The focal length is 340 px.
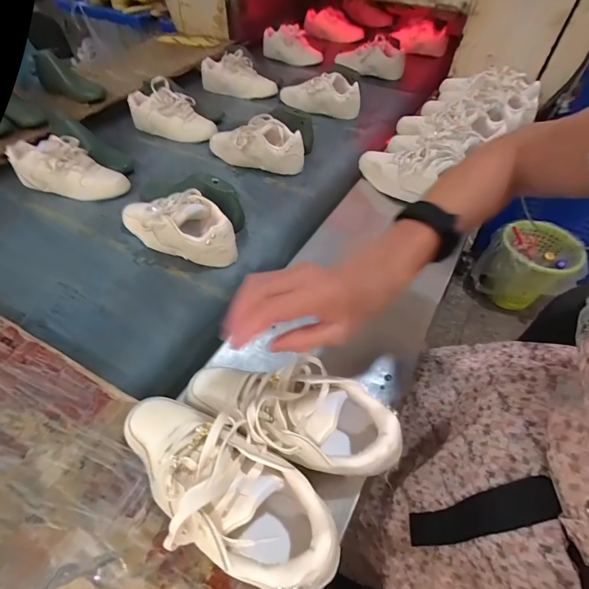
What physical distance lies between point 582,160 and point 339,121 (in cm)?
93.8

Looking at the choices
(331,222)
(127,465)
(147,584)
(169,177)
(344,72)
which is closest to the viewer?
(147,584)

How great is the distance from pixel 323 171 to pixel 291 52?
973 millimetres

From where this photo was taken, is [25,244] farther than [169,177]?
No

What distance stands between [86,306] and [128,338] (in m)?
0.10

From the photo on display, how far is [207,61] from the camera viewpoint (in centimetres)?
115.9

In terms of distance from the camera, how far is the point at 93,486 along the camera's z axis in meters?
0.35

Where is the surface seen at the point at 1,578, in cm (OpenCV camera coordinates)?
(-26.7, 25.9, 30.4)

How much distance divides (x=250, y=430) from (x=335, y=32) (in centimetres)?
218.8

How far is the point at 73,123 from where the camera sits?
80.9cm

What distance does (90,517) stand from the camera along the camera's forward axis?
0.33 meters

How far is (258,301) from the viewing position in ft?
0.89

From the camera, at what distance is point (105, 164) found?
78.2 cm

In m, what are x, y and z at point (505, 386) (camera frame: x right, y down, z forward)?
(0.221, 0.096, 0.356)

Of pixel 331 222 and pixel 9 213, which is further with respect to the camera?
pixel 9 213

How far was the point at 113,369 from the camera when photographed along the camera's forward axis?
0.50 metres

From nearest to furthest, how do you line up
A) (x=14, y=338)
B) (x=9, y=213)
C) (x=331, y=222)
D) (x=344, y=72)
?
(x=14, y=338) → (x=331, y=222) → (x=9, y=213) → (x=344, y=72)

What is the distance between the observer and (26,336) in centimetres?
47.0

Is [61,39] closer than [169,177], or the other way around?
[169,177]

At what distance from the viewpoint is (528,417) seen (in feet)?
1.05

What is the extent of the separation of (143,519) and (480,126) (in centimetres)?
93.0

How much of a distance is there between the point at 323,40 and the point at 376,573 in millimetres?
2318

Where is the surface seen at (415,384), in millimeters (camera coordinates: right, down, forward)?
(177, 131, 496)
